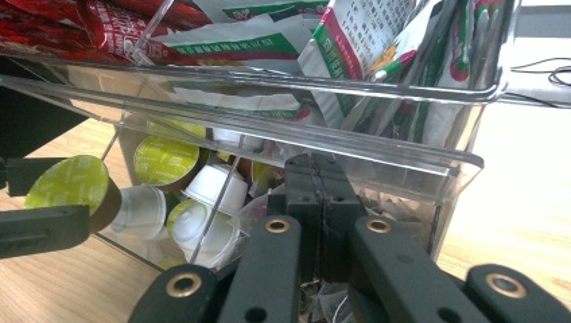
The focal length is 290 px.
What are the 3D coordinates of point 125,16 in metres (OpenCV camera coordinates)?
(-0.068, -0.062, 0.125)

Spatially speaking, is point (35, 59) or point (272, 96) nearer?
point (272, 96)

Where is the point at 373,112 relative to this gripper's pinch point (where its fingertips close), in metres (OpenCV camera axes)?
(0.031, -0.028, 0.018)

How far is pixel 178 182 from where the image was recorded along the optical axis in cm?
22.0

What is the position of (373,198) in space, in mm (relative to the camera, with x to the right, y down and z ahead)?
(62, 26, 204)

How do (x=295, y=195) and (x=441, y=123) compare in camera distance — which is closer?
(x=295, y=195)

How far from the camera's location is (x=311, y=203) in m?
0.081

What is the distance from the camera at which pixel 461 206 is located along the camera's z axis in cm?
28.4

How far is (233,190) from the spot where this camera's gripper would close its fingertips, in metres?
0.118

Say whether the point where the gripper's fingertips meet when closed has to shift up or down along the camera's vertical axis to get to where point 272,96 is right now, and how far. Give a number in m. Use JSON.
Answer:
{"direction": "up", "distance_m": 0.029}

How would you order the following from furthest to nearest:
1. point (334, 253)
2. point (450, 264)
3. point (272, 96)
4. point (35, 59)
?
point (450, 264), point (35, 59), point (272, 96), point (334, 253)

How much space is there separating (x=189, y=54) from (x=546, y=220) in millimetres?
321

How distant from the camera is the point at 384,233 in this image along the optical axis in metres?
0.068

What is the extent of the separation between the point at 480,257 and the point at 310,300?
163 millimetres

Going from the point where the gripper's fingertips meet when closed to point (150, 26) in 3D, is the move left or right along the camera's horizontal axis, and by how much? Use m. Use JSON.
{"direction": "left", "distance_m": 0.068}

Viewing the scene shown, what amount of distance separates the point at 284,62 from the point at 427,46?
0.054m

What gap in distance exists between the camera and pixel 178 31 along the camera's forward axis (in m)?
0.140

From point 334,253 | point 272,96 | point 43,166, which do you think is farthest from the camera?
point 43,166

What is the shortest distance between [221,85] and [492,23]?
0.305 ft

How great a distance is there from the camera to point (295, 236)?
0.067 metres

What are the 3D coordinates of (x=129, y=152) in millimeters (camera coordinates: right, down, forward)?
(-139, -7, 261)

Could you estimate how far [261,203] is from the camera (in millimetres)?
215

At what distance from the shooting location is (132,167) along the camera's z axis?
0.258 meters

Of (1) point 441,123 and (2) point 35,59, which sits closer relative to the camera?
(1) point 441,123

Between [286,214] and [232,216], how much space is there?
5.54 inches

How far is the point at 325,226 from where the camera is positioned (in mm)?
81

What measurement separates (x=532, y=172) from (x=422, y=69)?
0.942 ft
